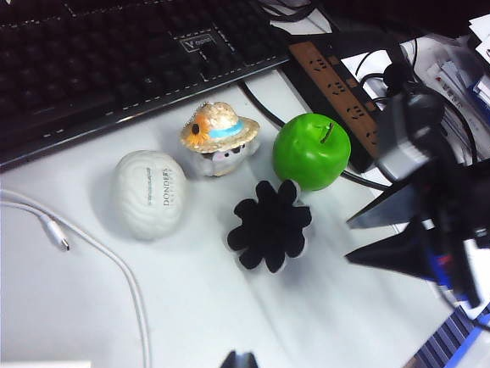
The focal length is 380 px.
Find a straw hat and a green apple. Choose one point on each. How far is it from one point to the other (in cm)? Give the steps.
Straw hat: at (215, 129), depth ≈ 34.4 cm
Green apple: at (311, 147), depth ≈ 37.6 cm
Gap across the image ≈ 8.9 cm
Depth gap = 37.6 − 34.4 = 3.2 cm
Distance = √(gap across the image² + depth gap²) = √(8.9² + 3.2²) = 9.5 cm
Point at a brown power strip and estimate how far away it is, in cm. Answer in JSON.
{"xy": [349, 108], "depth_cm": 49.2}
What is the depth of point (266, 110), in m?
0.464
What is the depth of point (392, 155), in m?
0.270
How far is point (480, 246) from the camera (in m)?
0.298
